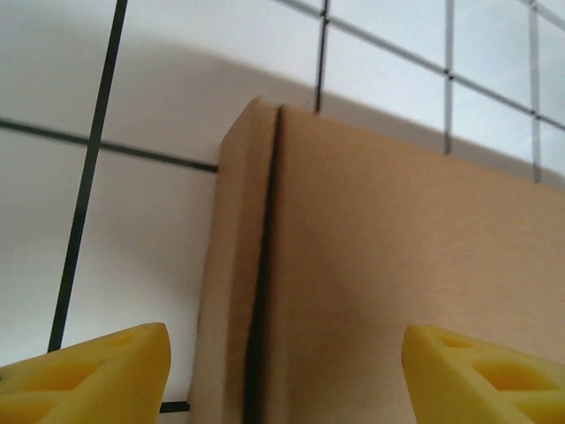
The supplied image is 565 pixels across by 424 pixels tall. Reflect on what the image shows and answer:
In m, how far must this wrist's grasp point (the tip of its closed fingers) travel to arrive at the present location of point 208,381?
0.04

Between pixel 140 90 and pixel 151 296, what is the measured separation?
86 mm

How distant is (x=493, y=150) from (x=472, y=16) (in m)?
0.10

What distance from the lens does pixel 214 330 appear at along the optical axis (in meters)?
0.12

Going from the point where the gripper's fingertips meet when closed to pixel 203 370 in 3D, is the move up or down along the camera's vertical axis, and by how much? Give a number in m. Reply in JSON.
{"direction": "down", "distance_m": 0.023}

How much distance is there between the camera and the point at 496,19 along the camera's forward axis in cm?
26.7

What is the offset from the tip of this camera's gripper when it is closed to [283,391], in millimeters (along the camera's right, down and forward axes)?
(-1, 18, 9)

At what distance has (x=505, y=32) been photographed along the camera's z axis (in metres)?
0.27

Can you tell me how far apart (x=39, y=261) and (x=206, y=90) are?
0.10m

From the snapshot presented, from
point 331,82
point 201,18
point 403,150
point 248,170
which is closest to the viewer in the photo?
point 248,170

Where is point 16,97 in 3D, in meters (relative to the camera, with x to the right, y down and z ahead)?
(-0.098, -0.043, 0.128)

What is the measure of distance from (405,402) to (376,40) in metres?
0.19

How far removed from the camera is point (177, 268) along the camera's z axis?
5.76 inches

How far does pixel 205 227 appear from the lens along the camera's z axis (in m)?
0.15

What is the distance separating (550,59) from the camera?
295 millimetres

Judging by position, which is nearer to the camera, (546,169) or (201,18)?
(201,18)

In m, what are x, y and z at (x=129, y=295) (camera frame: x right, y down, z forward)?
(-0.060, 0.032, 0.137)

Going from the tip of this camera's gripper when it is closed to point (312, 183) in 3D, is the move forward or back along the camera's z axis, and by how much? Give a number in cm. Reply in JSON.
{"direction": "forward", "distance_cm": 2.5}

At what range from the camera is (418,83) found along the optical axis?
0.728 feet

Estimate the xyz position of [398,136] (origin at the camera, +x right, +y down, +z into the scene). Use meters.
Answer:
(0.071, -0.046, 0.209)

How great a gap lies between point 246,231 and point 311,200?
0.079 feet

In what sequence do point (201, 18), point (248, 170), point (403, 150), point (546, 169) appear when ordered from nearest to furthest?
point (248, 170) < point (403, 150) < point (201, 18) < point (546, 169)

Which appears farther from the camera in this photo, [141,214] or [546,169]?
[546,169]

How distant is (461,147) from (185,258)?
0.633 ft

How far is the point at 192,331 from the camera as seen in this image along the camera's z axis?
0.15m

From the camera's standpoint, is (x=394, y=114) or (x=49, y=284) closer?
(x=49, y=284)

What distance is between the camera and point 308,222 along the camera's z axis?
0.380ft
